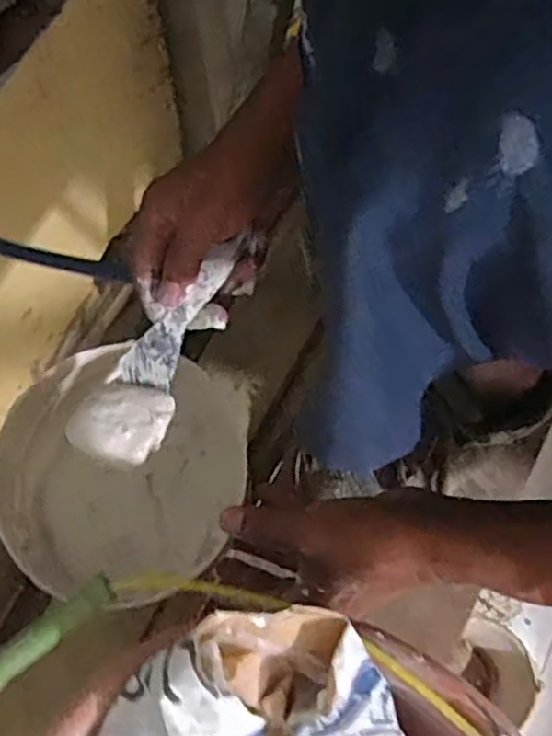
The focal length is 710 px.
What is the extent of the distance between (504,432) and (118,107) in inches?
36.32

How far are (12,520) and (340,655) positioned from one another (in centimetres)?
27.8

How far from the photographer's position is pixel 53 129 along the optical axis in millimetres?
1024

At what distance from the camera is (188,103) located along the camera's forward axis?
1.318m

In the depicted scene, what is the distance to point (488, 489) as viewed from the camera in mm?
583

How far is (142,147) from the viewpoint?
1.311m

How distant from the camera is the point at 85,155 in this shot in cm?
113.6

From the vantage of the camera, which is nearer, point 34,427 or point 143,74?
point 34,427

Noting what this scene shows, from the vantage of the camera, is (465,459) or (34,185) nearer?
(465,459)

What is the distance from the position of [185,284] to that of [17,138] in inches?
25.45

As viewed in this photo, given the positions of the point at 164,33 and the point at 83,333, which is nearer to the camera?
the point at 164,33

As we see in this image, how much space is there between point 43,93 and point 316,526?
2.601 ft

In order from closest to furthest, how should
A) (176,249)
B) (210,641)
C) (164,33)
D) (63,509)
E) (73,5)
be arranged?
(210,641)
(176,249)
(63,509)
(73,5)
(164,33)

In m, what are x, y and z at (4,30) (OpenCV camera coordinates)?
(-0.322, -0.399, 0.837)

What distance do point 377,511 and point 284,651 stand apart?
0.396 ft

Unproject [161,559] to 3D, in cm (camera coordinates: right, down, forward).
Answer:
(-8.5, 14.3, 52.4)

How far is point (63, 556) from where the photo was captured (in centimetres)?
49.7

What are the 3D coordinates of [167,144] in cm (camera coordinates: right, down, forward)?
(-21.1, -43.4, 138.7)

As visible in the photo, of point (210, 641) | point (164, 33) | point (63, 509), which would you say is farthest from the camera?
point (164, 33)

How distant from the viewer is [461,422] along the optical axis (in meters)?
0.485

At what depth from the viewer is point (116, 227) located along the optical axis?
4.484 feet

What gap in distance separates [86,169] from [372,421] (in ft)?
3.095

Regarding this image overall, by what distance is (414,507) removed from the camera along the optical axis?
411mm
